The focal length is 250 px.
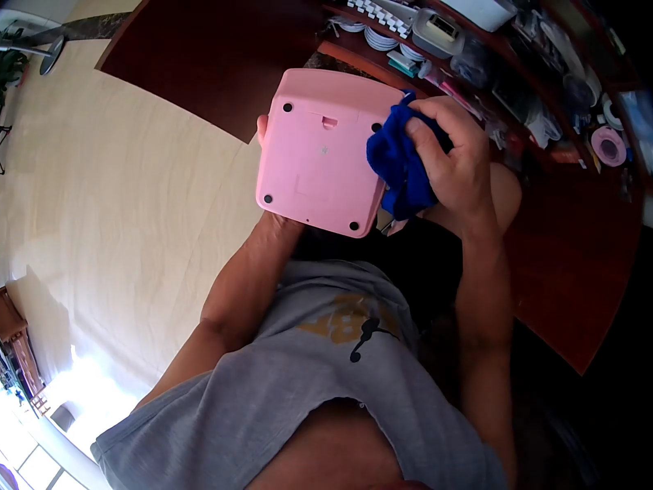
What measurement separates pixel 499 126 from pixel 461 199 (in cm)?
73.3

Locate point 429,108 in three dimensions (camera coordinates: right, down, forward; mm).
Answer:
(99, -127, 197)

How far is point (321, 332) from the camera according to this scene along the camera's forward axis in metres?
0.315

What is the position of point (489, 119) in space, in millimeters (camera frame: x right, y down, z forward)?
(554, -416, 634)

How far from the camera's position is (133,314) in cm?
94.2

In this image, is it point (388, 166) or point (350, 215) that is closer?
point (388, 166)

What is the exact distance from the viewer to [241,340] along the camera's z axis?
341 mm

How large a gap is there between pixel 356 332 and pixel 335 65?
0.863m

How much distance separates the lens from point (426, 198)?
0.798 ft

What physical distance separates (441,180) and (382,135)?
6.8 cm

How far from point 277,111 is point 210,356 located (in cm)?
29.3

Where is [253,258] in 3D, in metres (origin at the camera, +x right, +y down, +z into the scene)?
(-0.096, 0.017, 0.323)

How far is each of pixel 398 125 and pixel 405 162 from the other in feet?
0.118

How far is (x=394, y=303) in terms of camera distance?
409 millimetres

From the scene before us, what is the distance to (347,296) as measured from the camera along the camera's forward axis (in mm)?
364

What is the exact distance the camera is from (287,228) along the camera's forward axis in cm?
32.5

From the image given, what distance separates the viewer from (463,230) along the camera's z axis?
0.238 meters

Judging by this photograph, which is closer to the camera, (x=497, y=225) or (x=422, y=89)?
(x=497, y=225)

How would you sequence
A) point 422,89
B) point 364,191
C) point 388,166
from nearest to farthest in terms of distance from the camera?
point 388,166 → point 364,191 → point 422,89

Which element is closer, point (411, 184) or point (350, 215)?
point (411, 184)

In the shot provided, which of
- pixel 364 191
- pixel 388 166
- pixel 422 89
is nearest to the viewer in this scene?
pixel 388 166

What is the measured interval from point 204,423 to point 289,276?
11.02 inches

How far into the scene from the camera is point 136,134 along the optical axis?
2.530 feet
